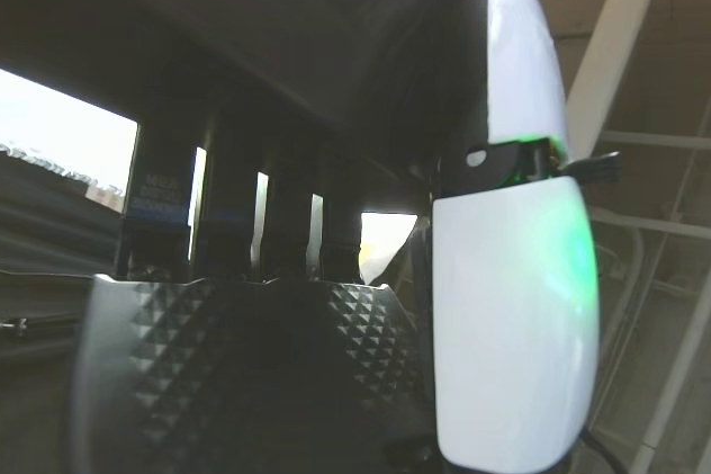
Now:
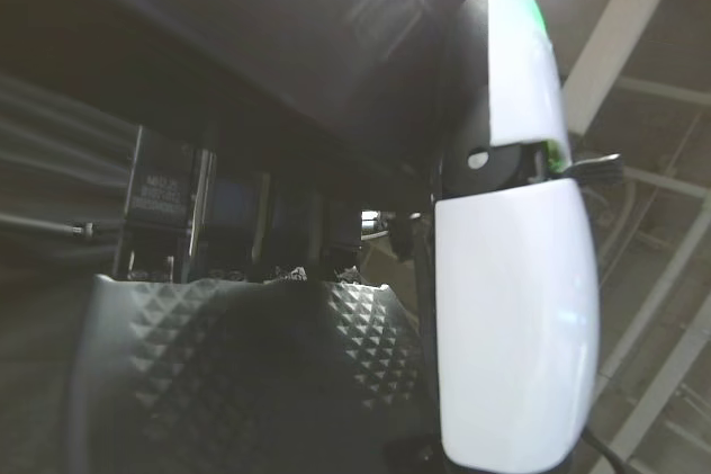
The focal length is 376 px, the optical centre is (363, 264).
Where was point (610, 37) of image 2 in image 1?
[588, 96]
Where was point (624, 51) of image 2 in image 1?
[604, 107]
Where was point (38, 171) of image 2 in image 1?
out of view
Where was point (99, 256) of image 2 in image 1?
[43, 351]
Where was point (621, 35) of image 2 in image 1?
[598, 93]
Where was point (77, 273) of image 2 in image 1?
[12, 371]
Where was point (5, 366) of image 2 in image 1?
out of view
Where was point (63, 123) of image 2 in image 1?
[22, 215]
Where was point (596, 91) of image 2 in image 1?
[584, 147]
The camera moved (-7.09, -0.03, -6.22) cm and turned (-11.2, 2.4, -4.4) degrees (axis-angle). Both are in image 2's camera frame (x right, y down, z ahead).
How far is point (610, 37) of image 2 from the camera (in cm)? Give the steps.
Same point in image 1: (588, 96)
Lens distortion: too large to triangulate
Estimated depth ≈ 172.0 cm
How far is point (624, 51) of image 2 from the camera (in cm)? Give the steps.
Same point in image 1: (604, 107)
Lens distortion: too large to triangulate
Estimated depth ≈ 171.3 cm
